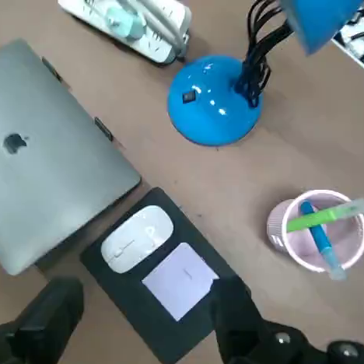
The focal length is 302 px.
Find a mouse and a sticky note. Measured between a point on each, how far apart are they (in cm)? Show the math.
Mouse: pixel (137, 236), depth ~ 42.2 cm
Sticky note: pixel (179, 278), depth ~ 43.2 cm
Gap across the image ~ 8.6 cm
Depth gap = 43.2 - 42.2 = 1.0 cm
Straight-line distance = sqrt(gap across the image**2 + depth gap**2) = sqrt(8.6**2 + 1.0**2) = 8.7 cm
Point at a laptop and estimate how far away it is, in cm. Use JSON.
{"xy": [24, 179], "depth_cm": 40.7}
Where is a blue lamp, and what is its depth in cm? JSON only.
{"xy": [215, 97], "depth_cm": 44.0}
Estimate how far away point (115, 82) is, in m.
0.478
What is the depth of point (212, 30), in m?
0.468
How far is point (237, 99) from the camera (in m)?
0.434
